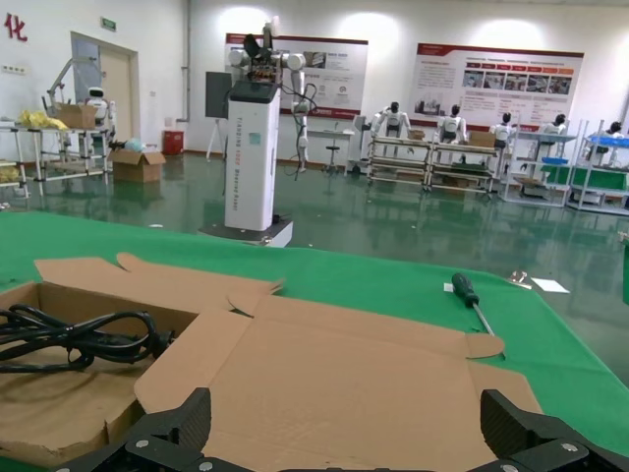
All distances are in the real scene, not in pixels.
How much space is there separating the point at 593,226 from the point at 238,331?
5.714 metres

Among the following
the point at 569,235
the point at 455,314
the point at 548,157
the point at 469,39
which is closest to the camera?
the point at 455,314

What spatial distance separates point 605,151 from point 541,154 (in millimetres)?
827

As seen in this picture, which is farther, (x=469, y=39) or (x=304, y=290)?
(x=469, y=39)

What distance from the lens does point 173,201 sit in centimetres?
428.3

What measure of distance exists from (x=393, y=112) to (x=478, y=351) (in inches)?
253.92

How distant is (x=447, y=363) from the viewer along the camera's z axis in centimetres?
38.7

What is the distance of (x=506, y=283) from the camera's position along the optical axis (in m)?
0.728

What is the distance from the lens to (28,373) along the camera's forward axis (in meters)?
0.386

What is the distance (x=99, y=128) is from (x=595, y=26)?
731.3cm

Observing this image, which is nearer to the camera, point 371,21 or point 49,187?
point 49,187

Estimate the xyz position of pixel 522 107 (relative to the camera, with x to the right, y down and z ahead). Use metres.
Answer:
(3.362, -2.136, 6.240)

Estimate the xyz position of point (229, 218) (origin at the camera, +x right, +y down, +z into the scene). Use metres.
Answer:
(-0.590, -0.132, 2.612)

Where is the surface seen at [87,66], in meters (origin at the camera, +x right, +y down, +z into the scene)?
(-3.376, -2.538, 5.620)

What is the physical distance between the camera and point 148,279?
60.0cm

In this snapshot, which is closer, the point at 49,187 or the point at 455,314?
the point at 455,314

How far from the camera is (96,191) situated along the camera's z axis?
14.486 ft

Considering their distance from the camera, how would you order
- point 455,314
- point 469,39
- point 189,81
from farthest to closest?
point 189,81
point 469,39
point 455,314

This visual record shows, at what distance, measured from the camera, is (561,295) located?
111.61 inches

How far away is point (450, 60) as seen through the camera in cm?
627.5

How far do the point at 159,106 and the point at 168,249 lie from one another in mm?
7073

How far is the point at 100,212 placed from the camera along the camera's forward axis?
367.5 centimetres

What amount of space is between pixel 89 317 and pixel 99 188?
4.763 m
